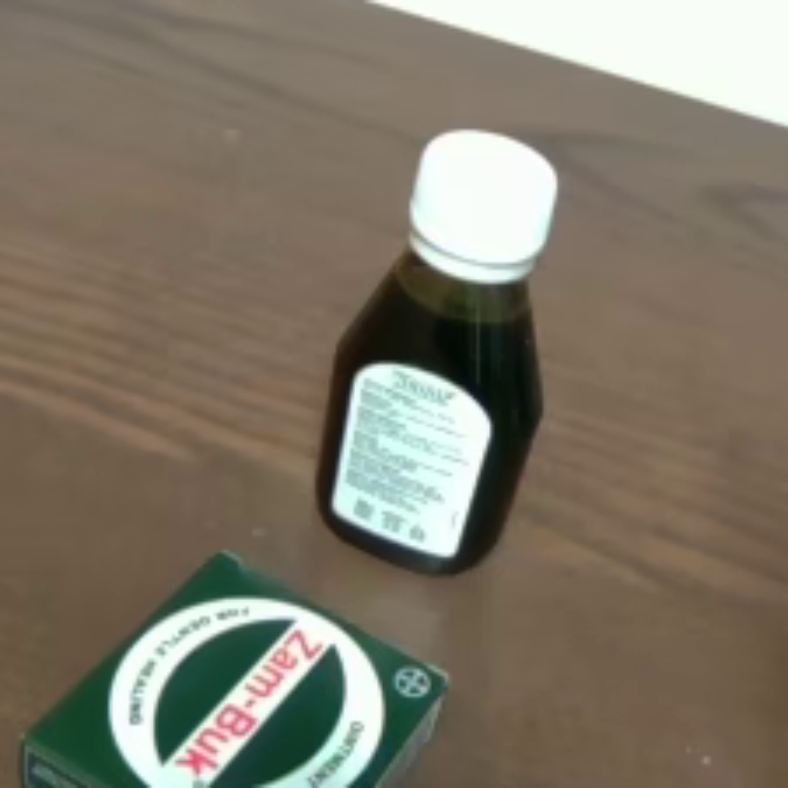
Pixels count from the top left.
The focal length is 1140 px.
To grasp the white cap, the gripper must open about 2.9 centimeters.
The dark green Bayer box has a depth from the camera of 22.9 centimeters.
